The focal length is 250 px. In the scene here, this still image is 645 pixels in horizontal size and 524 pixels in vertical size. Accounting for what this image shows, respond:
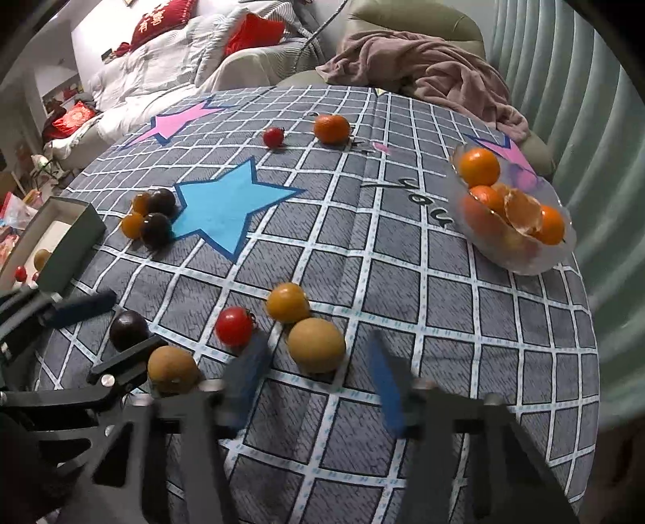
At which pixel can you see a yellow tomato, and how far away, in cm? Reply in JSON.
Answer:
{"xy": [287, 302], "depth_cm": 12.1}

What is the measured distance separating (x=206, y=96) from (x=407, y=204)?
1.752 ft

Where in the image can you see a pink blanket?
(423, 69)

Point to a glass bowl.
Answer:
(520, 258)

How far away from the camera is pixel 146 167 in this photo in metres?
0.246

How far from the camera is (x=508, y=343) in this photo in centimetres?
12.0

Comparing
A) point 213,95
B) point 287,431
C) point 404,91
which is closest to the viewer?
point 287,431

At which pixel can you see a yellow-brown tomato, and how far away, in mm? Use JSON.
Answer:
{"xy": [317, 345], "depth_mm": 106}

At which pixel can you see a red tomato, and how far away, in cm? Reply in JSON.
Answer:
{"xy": [273, 137], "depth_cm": 23.1}

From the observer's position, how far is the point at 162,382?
0.095 metres

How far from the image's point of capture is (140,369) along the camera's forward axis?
3.76 inches

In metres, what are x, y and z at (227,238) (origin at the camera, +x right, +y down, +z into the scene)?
(-0.063, -0.027, 0.169)

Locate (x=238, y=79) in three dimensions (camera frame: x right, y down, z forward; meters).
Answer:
(-0.276, -0.696, 0.641)

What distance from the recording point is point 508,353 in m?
0.116

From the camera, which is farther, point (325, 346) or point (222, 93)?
point (222, 93)

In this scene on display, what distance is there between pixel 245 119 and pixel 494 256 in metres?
0.353

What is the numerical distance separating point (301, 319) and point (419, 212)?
0.130m

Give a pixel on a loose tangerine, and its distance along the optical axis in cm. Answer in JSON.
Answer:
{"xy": [331, 129], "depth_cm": 22.4}

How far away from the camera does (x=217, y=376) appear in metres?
0.116

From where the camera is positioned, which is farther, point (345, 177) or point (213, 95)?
point (213, 95)

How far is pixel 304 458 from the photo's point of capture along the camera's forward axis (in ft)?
0.307

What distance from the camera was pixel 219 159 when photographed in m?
0.236

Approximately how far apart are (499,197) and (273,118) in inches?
11.87
